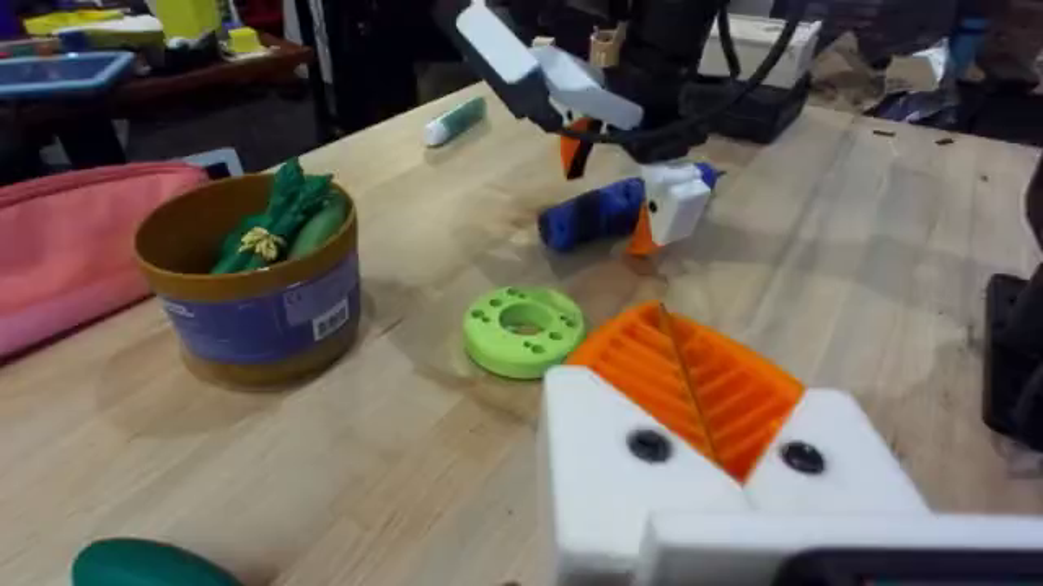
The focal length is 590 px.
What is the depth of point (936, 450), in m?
0.36
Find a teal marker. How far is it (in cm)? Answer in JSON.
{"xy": [447, 127], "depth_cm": 74.2}
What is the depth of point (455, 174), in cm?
67.8
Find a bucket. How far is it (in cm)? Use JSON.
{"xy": [266, 323], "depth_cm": 36.0}
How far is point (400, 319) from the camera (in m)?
0.46
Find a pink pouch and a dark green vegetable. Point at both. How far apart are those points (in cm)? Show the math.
Pink pouch: pixel (74, 212), depth ~ 44.7 cm
Dark green vegetable: pixel (118, 562), depth ~ 27.0 cm
Difference across the image ~ 24.0 cm
Depth difference = 44.7 - 27.0 = 17.7 cm
Total distance = sqrt(difference across the image**2 + depth difference**2) = sqrt(24.0**2 + 17.7**2) = 29.8 cm
